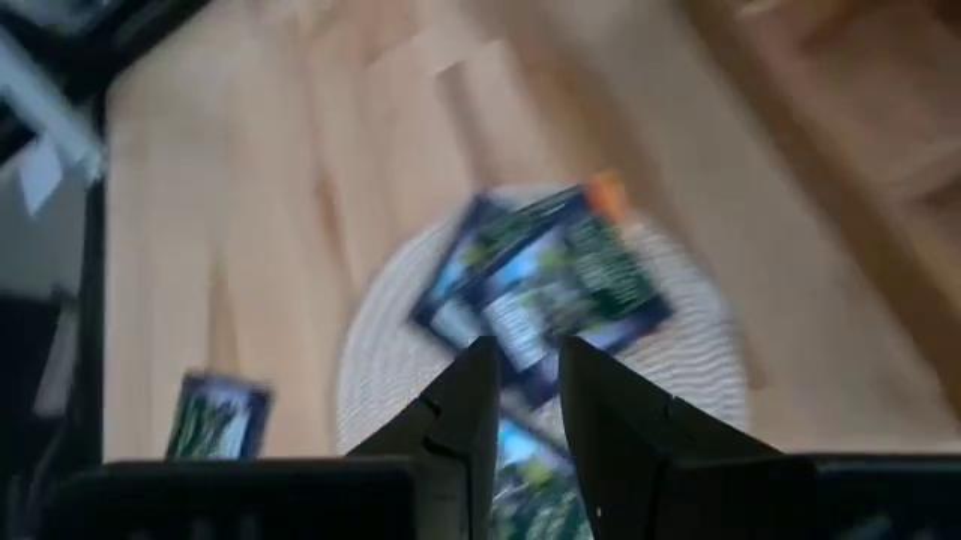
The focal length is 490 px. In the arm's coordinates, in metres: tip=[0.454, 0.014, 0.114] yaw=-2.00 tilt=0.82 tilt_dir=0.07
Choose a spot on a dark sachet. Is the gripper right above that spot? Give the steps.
Dark sachet: at (563, 278)
Spot straight below the gripper: (636, 396)
Offset right in the image ~ -0.021 m
Offset up in the image ~ 0.048 m
Image right, in the arm's axes = (cos(yaw), sin(yaw)) = (cos(-2.00), sin(-2.00)) = (-0.416, -0.909)
Image up, in the arm's axes = (-sin(yaw), cos(yaw)) = (0.909, -0.416)
Move = offset right * image right + offset up * image up = -0.021 * (-0.416, -0.909) + 0.048 * (0.909, -0.416) = (0.052, -0.001) m
New position = tip + move = (0.454, 0.014) + (0.052, -0.001) = (0.506, 0.013) m
Length of the move = sqrt(0.052**2 + (-0.001)**2) = 0.052 m
Lined up (within 0.02 m)? 0.052 >= 0.02, so no
